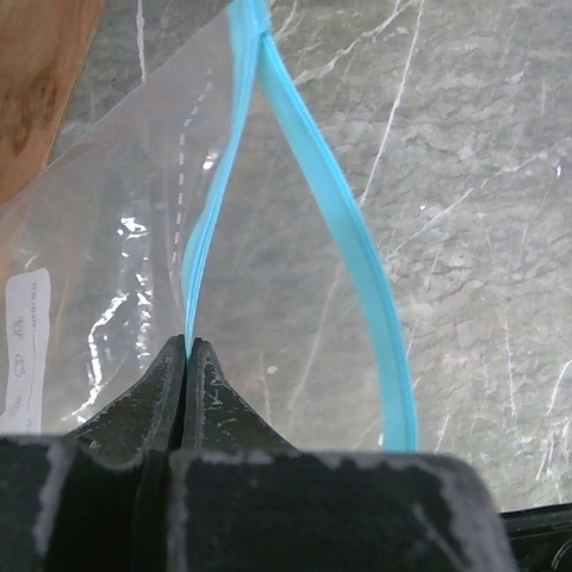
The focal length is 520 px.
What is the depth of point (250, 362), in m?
0.374
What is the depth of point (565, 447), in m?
0.429
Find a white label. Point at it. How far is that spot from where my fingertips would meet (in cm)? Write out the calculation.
Where the fingertips would meet: pixel (193, 350), depth: about 14.9 cm
White label: pixel (28, 286), depth: about 33.9 cm
Forward = object depth - fingertip depth = 33.9 - 14.9 = 19.0 cm
Right of the fingertips: about -11.7 cm
Down from the fingertips: about -1.9 cm
Total distance = sqrt(forward^2 + right^2 + down^2) = sqrt(19.0^2 + (-11.7)^2 + (-1.9)^2) = 22.4 cm
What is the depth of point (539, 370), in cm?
42.2
